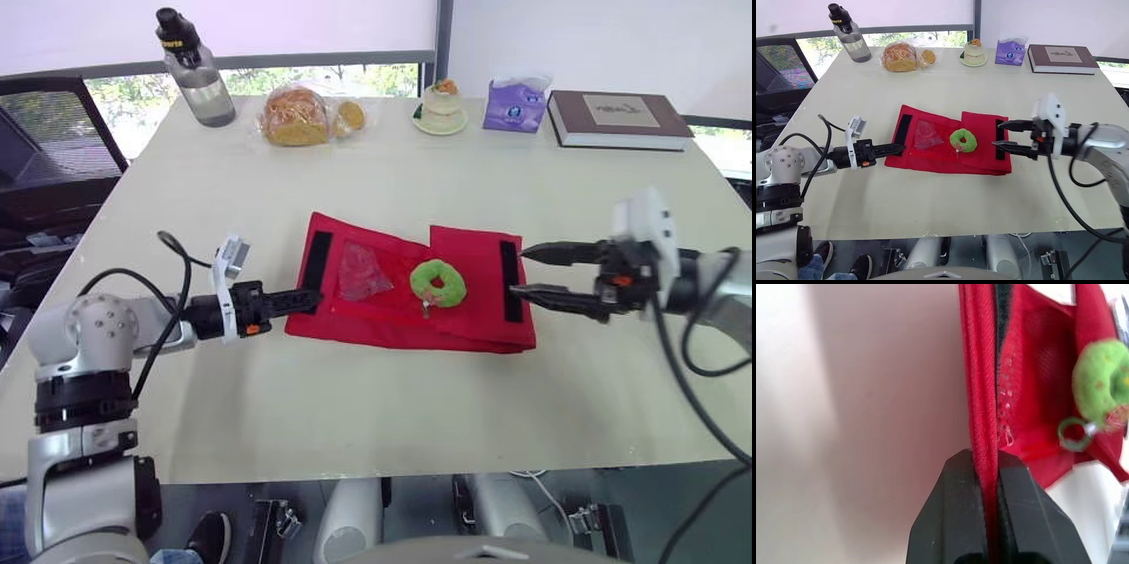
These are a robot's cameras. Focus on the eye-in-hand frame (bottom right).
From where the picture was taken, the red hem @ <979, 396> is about 0.073 m away.
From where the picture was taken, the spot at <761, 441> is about 0.091 m away.
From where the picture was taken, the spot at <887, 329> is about 0.140 m away.
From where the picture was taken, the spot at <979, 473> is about 0.070 m away.
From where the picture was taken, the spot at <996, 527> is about 0.068 m away.
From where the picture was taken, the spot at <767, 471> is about 0.091 m away.
